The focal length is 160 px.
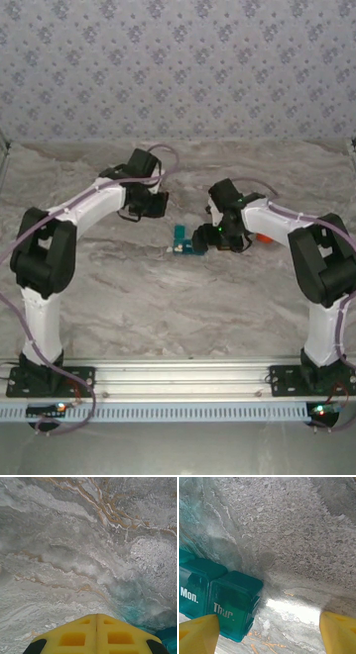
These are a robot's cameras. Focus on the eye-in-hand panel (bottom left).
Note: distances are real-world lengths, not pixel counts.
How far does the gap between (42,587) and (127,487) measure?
129 mm

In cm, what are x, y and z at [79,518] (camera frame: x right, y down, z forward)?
(-0.8, -4.5, 15.2)

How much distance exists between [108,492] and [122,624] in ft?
0.423

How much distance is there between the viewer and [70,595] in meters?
0.154

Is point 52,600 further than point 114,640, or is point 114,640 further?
point 52,600

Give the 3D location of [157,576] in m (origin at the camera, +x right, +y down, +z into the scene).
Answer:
(0.076, 0.012, 0.173)

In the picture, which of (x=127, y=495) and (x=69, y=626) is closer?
(x=69, y=626)

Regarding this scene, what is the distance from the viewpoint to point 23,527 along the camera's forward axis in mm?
142

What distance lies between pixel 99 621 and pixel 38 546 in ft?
0.316

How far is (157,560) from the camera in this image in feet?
0.563

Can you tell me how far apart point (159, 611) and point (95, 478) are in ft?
0.508

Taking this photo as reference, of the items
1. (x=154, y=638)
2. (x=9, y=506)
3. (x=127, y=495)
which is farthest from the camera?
(x=127, y=495)

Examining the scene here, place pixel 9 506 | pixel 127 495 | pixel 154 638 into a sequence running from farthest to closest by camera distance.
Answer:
pixel 127 495 > pixel 9 506 > pixel 154 638

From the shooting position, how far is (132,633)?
0.066 metres

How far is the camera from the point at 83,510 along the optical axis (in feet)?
0.499

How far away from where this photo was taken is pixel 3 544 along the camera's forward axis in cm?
13.9

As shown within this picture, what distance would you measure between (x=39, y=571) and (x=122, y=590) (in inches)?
3.31

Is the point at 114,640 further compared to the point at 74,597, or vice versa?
the point at 74,597

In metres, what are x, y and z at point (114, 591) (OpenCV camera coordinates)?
(0.026, 0.027, 0.163)

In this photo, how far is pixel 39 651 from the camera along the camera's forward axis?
0.186 feet

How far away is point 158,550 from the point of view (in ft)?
0.561

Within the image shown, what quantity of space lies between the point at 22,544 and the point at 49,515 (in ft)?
0.117

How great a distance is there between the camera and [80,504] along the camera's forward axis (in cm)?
15.1
